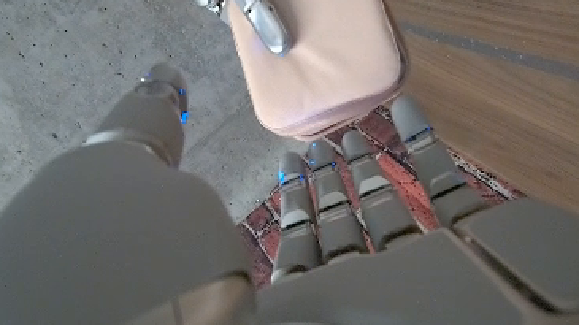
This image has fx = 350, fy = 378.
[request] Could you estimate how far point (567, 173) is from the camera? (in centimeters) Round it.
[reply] 43cm or so.
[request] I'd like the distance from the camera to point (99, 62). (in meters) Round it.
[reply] Around 0.73m.
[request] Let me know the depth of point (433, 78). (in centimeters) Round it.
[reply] Around 54cm.
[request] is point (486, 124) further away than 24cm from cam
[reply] Yes
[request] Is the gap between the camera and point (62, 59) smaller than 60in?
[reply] Yes
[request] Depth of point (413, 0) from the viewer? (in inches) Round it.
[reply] 18in from the camera.
